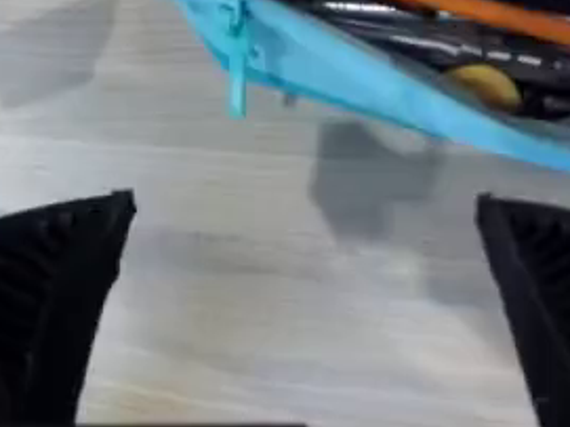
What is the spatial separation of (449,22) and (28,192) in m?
0.265

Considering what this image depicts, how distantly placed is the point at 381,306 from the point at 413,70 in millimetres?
148

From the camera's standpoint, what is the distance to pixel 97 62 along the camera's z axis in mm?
423

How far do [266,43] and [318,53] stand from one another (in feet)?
0.152

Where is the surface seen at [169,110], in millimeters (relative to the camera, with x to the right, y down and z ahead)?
(-62, -56, 414)

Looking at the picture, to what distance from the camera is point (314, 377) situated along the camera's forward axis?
41.3 centimetres

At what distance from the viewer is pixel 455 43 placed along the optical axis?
32.1 cm

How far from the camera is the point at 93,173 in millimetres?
436

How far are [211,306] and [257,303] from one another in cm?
2.7

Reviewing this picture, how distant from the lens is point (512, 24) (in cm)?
31.2

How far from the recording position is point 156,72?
41.2 centimetres

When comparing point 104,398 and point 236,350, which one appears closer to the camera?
point 236,350

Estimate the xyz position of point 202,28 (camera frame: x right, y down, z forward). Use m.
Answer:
(-0.039, -0.087, 0.357)

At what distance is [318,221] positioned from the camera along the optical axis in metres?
0.397

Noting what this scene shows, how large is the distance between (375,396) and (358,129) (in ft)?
0.450

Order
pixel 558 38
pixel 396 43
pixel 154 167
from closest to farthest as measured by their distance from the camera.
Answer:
1. pixel 558 38
2. pixel 396 43
3. pixel 154 167

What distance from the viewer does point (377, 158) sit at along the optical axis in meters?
0.380

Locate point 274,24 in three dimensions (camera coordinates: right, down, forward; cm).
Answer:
(-0.4, -7.4, 29.3)

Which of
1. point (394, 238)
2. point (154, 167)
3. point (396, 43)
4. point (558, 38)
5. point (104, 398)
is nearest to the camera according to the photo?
point (558, 38)

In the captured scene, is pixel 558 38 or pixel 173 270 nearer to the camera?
pixel 558 38

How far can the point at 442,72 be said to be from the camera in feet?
1.079

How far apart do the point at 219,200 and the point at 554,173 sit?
0.170m
